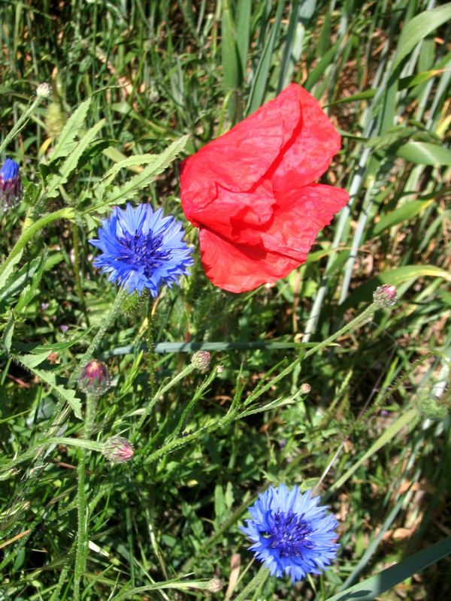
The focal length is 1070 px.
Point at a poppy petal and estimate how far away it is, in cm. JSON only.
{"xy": [240, 153], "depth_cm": 42.4}
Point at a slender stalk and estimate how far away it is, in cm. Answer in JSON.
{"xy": [83, 501], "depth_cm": 37.2}
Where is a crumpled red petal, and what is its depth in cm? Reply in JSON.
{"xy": [273, 241], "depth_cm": 43.5}
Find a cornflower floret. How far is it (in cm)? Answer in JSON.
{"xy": [142, 249], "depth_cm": 40.1}
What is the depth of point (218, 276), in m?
0.43
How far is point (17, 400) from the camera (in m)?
0.51
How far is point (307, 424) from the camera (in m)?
0.52
